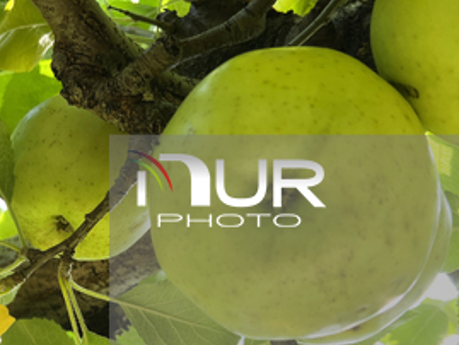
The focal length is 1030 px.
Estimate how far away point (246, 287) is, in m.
0.274
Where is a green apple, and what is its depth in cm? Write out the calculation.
Pixel: (325, 236)
Opposite edges: (277, 339), (321, 52)
Size in the image = sqrt((321 - 277)^2 + (339 - 52)^2) = 290 px
True size ≈ 7.7 cm
Depth = focal length * true size / size in the image = 1030 * 7.7 / 290 = 27.3 cm
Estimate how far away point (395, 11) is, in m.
0.278
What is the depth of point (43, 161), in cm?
37.3
